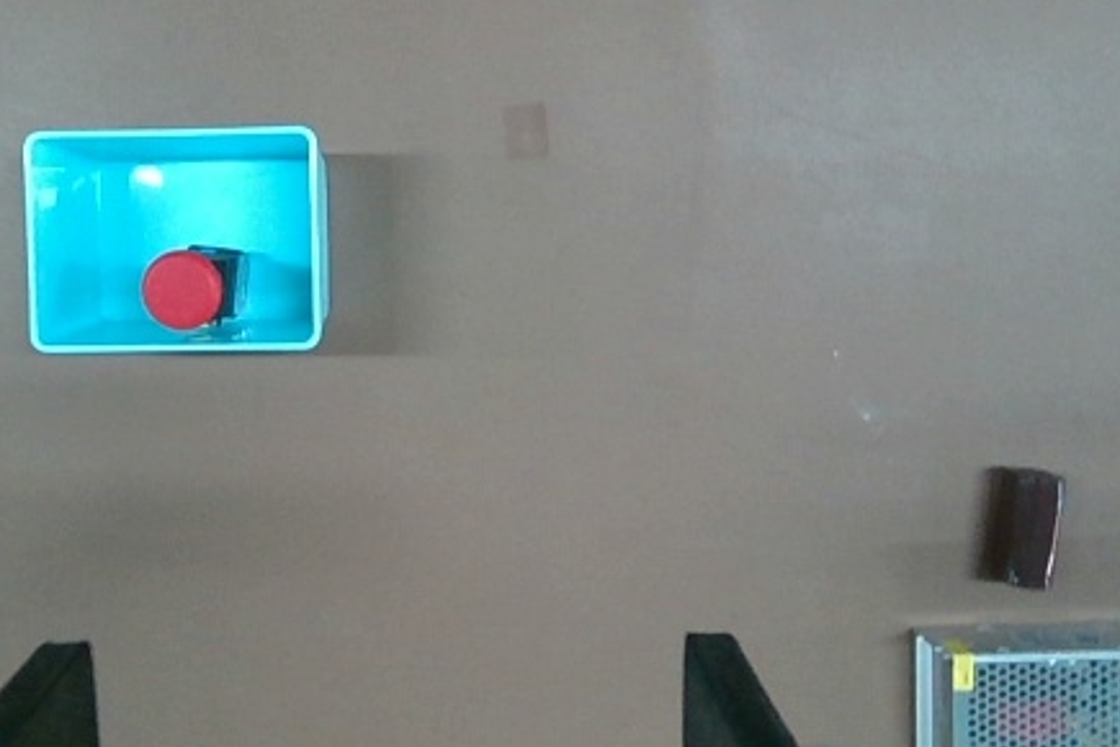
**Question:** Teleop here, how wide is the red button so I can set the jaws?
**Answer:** A grasp on the red button requires a jaw opening of about 38mm.

